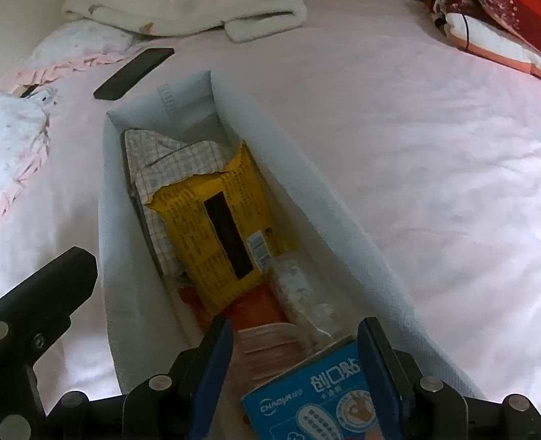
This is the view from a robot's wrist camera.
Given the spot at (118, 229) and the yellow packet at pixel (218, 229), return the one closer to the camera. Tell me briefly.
It's the spot at (118, 229).

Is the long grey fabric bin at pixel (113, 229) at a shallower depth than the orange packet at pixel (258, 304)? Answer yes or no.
Yes

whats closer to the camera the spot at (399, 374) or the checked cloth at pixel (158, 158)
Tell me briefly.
the spot at (399, 374)

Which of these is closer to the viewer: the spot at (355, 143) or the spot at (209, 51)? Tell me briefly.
It looks like the spot at (355, 143) is nearer.

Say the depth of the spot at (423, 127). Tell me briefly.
About 31.0 centimetres from the camera.

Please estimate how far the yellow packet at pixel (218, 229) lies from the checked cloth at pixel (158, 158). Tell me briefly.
Somewhere around 7.3 centimetres.

